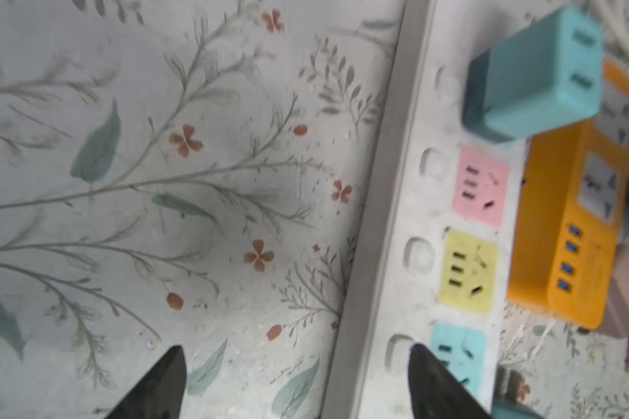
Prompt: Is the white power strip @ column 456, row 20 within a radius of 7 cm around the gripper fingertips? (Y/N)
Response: N

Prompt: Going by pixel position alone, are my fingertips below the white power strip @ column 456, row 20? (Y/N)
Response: Y

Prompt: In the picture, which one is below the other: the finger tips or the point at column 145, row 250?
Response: the finger tips

